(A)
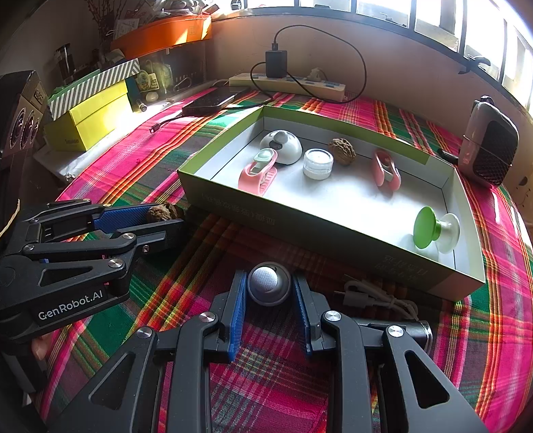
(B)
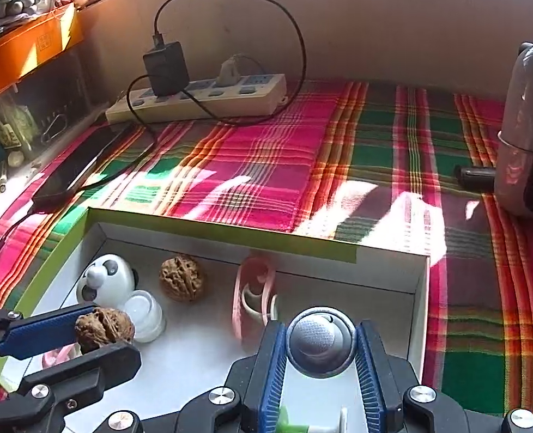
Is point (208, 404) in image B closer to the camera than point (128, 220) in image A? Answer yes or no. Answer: yes
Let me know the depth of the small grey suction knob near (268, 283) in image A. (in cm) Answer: 9.8
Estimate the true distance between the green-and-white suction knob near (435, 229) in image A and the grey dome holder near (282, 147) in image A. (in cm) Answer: 15.1
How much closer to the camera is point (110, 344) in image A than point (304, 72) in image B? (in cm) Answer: 34.5
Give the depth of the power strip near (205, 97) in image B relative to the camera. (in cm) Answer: 38.2
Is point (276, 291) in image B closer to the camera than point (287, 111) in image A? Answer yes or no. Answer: yes
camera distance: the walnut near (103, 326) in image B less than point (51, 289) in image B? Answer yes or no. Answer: yes
